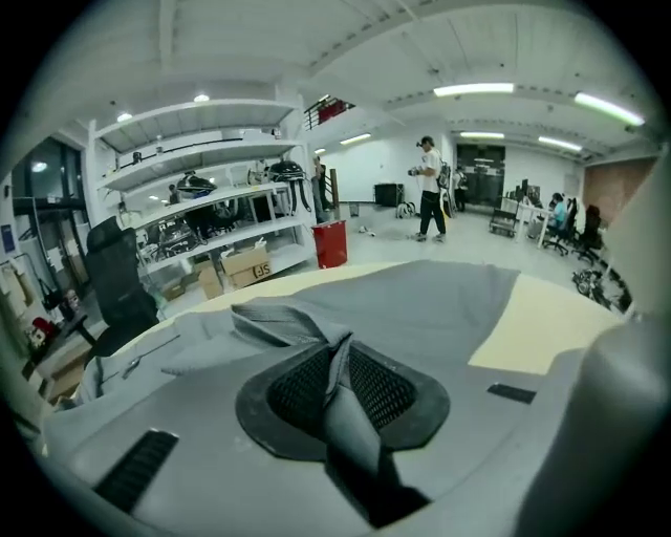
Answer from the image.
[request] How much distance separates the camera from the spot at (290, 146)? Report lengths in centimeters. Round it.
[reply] approx. 136 centimeters
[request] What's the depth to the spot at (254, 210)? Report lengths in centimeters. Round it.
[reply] approx. 283 centimeters
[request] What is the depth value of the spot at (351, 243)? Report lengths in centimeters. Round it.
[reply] approx. 256 centimeters
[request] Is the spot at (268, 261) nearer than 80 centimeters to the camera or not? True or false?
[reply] false
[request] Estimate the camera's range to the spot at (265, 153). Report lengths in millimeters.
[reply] approx. 1434 millimeters
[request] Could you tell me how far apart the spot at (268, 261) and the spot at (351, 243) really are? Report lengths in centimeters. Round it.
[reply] approx. 149 centimeters
